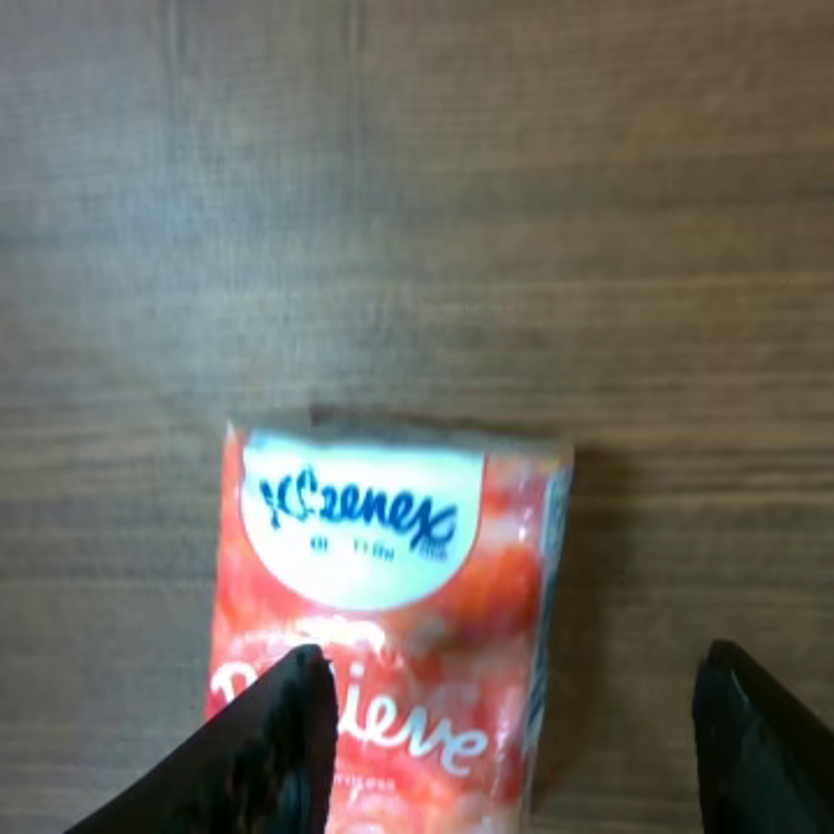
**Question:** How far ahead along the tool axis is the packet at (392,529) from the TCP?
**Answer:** 2.0cm

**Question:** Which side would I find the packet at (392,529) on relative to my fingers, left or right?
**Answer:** left

